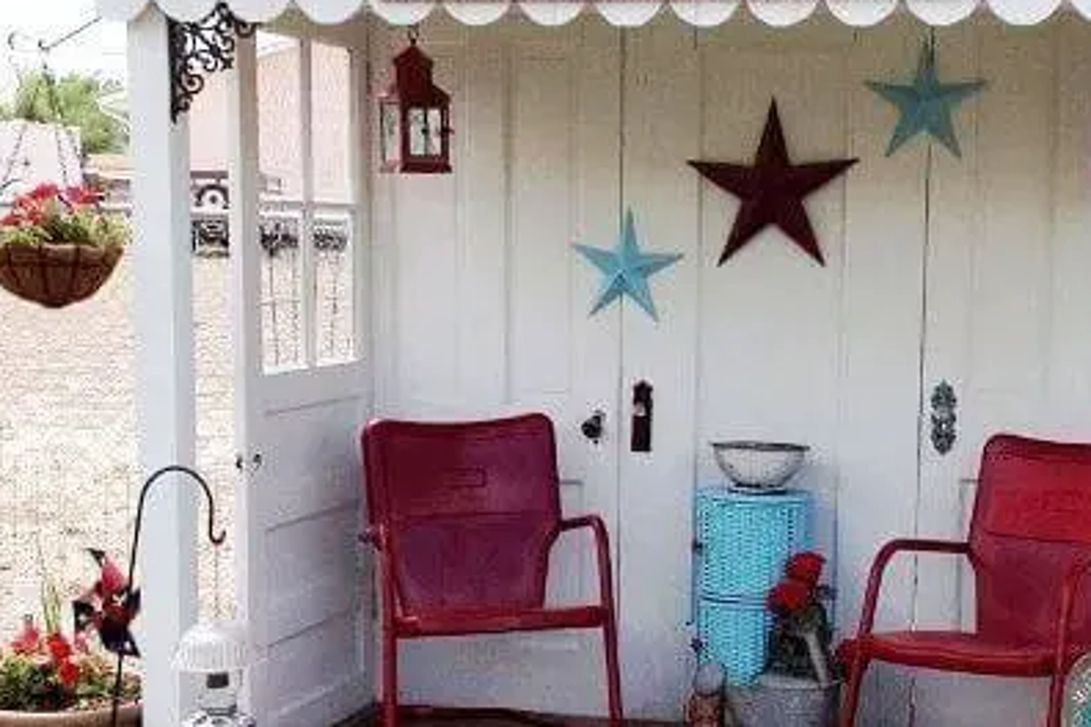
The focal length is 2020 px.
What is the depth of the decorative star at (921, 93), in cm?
532.8
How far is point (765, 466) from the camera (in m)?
5.28
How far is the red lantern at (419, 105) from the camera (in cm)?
549.6
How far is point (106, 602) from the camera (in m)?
4.76
